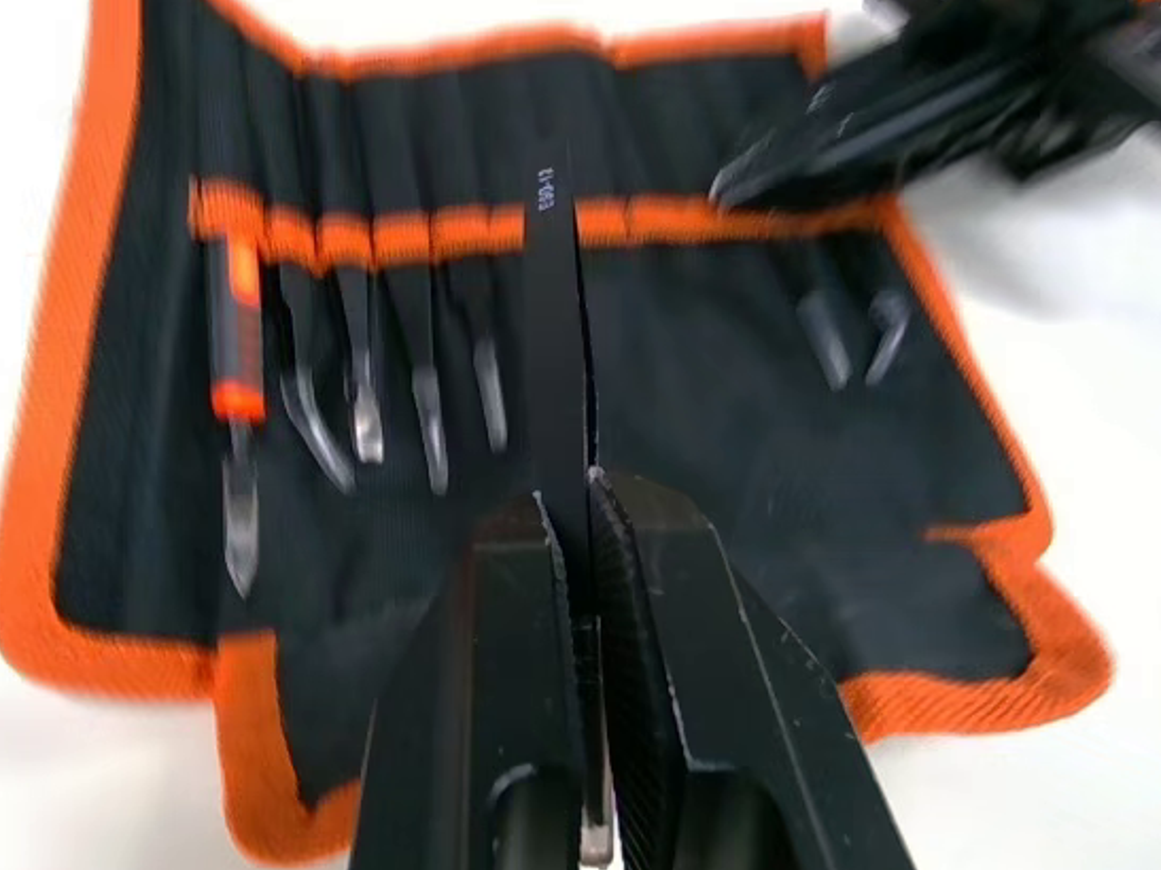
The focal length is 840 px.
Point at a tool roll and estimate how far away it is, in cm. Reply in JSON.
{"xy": [786, 374], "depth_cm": 18.8}
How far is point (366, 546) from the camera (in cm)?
15.8
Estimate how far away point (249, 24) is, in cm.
21.4
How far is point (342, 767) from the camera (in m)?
0.133
